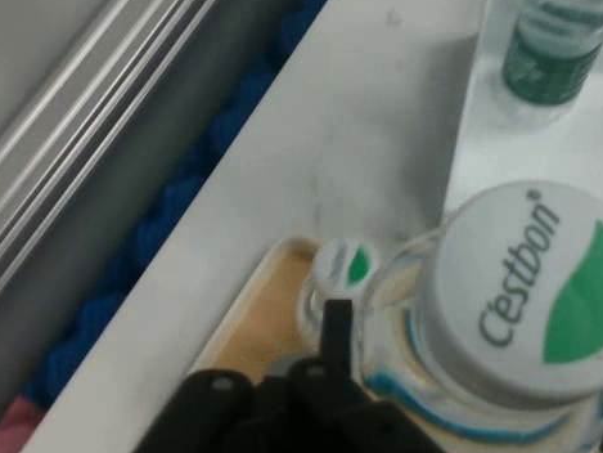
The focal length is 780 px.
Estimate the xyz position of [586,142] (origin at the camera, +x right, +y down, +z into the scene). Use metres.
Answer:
(0.217, -0.064, 0.587)

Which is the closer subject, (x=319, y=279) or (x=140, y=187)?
(x=319, y=279)

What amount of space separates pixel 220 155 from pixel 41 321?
0.795 ft

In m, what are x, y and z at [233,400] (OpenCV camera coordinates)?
(-0.011, 0.028, 0.127)

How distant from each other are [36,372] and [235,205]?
33.1cm

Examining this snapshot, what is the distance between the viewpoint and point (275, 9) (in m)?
0.914

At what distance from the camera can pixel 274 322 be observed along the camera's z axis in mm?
553

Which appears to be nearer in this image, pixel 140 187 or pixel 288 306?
pixel 288 306

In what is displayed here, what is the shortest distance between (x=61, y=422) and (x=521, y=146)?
1.270 feet

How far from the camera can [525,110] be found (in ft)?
1.870

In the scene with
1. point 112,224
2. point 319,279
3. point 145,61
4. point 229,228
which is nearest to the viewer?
point 319,279

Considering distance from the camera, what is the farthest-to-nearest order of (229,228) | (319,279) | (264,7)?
(264,7), (229,228), (319,279)

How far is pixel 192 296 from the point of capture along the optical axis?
1.864 ft

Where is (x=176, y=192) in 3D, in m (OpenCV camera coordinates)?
(-0.132, -0.036, 0.825)

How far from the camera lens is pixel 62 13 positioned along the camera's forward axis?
0.689 m

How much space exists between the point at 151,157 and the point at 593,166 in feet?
1.457

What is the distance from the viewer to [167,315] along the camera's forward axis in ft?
1.852

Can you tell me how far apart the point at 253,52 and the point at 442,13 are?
0.313 metres

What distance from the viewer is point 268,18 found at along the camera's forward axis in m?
0.906

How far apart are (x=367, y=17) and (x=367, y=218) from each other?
18.5 cm

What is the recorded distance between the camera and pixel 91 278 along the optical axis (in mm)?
810

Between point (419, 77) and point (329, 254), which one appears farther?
point (419, 77)

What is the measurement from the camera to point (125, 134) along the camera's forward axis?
2.501 ft
